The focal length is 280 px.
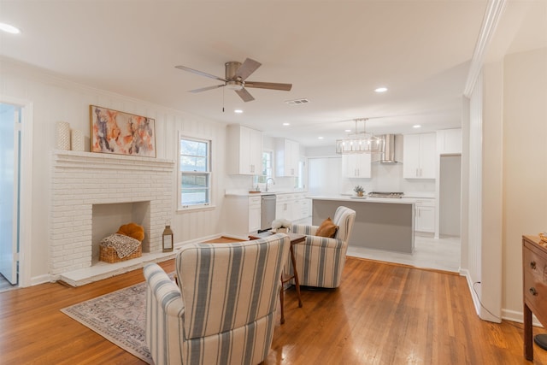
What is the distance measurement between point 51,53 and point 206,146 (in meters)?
3.20

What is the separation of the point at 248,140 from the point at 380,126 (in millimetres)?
3032

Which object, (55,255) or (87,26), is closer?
(87,26)

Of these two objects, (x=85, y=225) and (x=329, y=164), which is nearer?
(x=85, y=225)

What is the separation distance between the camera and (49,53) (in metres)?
2.79

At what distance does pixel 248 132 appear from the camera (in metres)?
6.38

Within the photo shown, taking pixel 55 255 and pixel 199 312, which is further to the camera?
pixel 55 255

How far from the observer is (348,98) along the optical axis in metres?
4.15

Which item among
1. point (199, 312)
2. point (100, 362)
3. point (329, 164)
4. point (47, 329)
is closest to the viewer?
point (199, 312)

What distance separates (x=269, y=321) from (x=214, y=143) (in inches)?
181

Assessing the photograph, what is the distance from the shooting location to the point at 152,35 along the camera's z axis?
239 cm

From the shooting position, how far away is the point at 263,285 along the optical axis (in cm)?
174

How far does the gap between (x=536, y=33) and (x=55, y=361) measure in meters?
4.47

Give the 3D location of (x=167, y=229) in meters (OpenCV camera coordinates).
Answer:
(-1.73, 0.77, 4.54)

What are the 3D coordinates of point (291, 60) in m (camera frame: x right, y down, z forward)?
(0.18, -1.26, 2.85)

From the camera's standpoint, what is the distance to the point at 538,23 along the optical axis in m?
2.12

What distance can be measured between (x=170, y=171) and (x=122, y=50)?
2.43 meters

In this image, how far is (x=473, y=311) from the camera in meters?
2.78

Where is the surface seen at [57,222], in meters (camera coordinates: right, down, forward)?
(-2.68, 0.50, 3.44)

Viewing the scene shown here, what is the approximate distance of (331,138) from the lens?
8.16 metres

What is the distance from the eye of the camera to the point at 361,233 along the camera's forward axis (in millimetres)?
5340

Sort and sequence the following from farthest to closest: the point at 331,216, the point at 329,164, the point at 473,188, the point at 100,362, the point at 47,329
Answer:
1. the point at 329,164
2. the point at 331,216
3. the point at 473,188
4. the point at 47,329
5. the point at 100,362

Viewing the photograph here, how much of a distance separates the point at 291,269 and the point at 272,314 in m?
1.43
